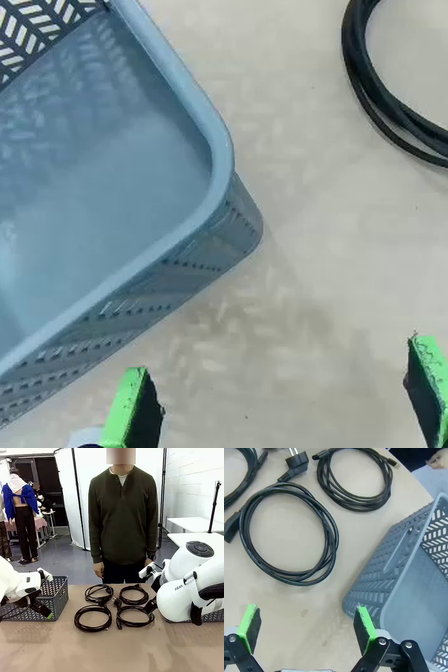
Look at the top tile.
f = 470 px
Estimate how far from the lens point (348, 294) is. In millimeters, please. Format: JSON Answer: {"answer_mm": 238}
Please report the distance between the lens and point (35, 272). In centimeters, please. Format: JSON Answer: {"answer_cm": 28.9}
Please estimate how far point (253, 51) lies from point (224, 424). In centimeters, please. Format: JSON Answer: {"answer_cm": 21.9}
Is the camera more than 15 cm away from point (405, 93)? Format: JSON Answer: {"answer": true}
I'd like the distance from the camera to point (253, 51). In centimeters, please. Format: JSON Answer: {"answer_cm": 27.0}
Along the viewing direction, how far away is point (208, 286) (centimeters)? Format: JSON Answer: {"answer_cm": 25.7}
